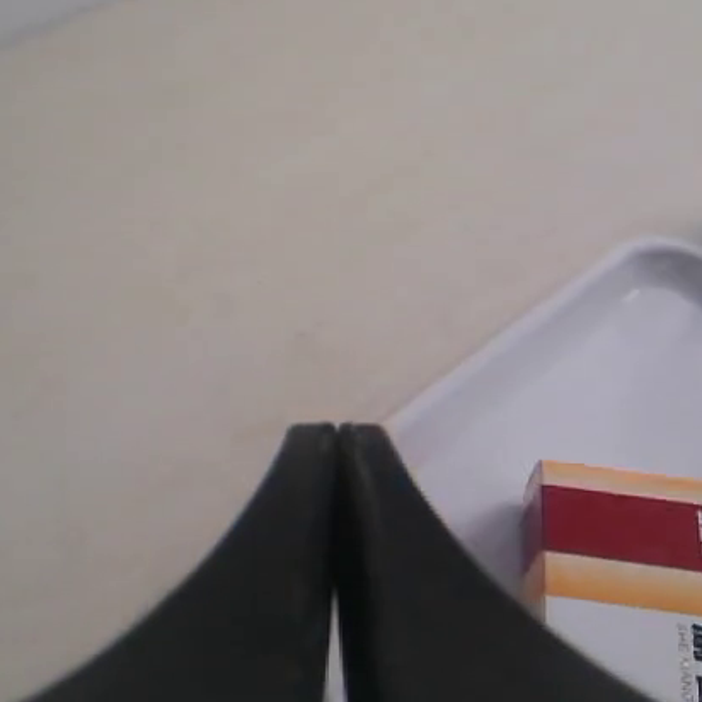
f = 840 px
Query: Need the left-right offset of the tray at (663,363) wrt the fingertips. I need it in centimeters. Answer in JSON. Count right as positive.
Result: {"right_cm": 12.2}
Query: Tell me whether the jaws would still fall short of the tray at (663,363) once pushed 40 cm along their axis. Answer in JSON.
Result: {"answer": false}
